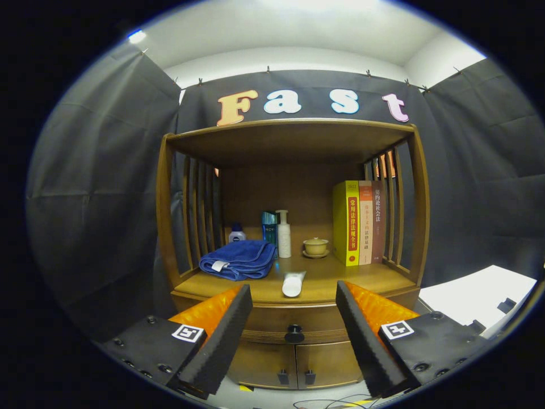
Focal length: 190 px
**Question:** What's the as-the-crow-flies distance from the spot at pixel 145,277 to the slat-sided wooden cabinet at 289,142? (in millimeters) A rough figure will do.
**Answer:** 933

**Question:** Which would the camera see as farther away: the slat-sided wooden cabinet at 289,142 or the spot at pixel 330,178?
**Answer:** spot at pixel 330,178

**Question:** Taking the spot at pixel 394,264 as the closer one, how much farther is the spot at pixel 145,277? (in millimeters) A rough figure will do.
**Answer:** 312

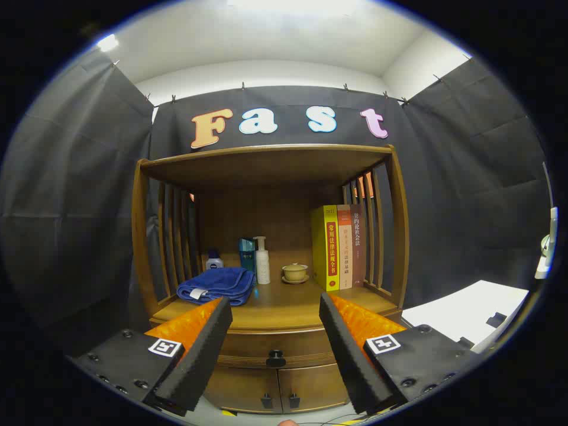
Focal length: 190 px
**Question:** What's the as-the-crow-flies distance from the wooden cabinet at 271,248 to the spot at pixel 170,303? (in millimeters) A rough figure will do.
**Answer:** 398

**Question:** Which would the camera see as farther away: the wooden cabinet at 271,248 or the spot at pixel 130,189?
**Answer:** spot at pixel 130,189

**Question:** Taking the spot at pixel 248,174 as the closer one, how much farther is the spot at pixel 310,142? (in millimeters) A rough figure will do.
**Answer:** 601

